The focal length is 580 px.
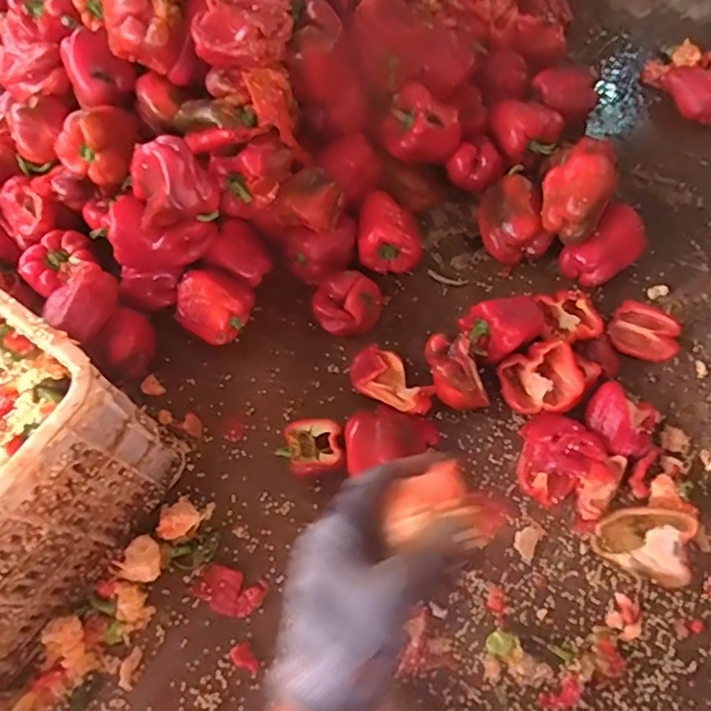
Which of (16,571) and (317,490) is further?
(317,490)

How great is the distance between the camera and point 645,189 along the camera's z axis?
92.2 cm

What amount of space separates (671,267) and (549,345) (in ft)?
0.870

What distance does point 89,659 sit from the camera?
2.140ft

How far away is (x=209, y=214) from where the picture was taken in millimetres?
726

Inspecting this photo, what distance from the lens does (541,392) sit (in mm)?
729

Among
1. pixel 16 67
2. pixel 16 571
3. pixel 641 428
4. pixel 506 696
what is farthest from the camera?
pixel 16 67

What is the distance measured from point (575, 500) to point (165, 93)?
72.5 cm

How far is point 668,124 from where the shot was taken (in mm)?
941

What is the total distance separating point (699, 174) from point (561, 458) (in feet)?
1.825

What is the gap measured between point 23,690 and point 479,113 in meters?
0.967

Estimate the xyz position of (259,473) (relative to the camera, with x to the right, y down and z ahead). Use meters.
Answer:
(-0.125, 0.153, 0.746)

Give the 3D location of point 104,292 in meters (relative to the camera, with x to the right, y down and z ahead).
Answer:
(-0.328, -0.082, 0.753)

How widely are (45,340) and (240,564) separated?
0.350 m

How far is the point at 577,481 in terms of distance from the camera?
69.5 cm

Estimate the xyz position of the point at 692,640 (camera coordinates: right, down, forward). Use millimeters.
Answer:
(379, 321, 647)

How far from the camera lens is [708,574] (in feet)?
2.206

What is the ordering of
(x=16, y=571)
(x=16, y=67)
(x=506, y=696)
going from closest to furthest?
(x=16, y=571) < (x=506, y=696) < (x=16, y=67)

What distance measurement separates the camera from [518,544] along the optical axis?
0.685 metres

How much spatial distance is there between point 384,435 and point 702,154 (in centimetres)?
70.4

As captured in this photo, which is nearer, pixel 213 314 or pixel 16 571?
pixel 16 571

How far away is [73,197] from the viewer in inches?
30.64
